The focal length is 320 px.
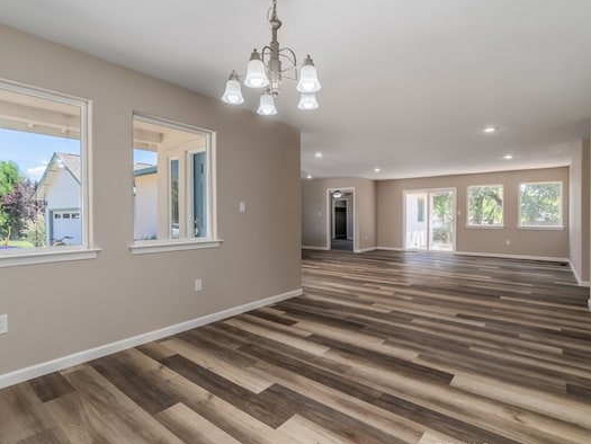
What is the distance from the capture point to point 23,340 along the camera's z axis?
2.20 m

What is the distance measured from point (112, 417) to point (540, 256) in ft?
30.9

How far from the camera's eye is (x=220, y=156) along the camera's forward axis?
138 inches

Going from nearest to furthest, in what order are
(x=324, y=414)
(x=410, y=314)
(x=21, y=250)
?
(x=324, y=414) → (x=21, y=250) → (x=410, y=314)

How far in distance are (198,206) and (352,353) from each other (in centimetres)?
214

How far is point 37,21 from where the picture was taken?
2.05m

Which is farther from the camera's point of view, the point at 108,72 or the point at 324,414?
the point at 108,72

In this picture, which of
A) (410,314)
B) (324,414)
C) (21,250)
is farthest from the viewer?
(410,314)

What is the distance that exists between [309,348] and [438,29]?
2561mm

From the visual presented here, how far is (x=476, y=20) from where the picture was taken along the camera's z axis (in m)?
2.04

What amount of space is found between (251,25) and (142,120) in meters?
1.45

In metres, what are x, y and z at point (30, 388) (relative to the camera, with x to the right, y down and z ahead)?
(-1.75, 1.10, 2.11)

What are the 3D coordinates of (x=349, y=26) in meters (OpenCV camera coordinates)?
(0.34, -1.25, 2.08)

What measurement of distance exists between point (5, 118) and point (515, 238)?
9877 mm

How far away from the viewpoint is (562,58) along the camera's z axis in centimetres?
254

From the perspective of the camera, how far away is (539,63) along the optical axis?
104 inches

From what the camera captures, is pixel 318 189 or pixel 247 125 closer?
pixel 247 125

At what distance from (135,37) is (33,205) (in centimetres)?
143

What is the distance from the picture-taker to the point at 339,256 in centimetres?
882

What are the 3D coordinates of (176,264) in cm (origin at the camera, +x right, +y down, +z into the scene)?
(-116, 41, 312)

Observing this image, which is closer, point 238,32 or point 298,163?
point 238,32

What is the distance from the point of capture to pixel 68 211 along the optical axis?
249cm

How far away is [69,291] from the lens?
7.89 ft
